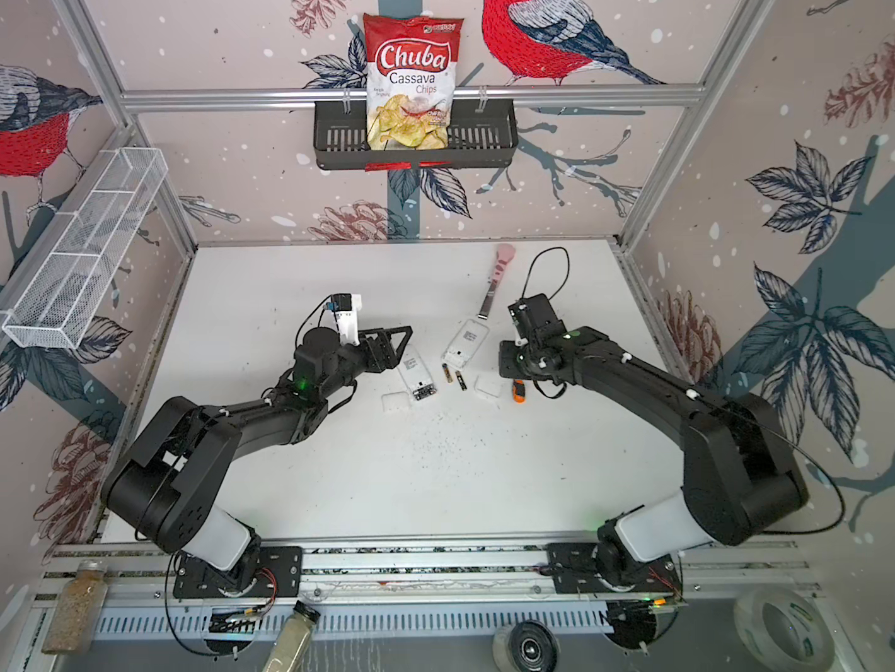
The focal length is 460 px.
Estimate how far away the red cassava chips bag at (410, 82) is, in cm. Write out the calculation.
Edge pixels: (365, 82), (456, 82)
Real span ≈ 17.1 cm
Apparent span = 456 − 365 = 91 px
Depth = focal length × real span ÷ apparent span = 460 × 17.1 ÷ 91 = 86.4 cm
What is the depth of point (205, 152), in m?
1.081
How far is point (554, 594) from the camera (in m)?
0.725
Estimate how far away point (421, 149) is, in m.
0.895
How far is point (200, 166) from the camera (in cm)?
109.9
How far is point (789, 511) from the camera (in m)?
0.451
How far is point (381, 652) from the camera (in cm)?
68.1
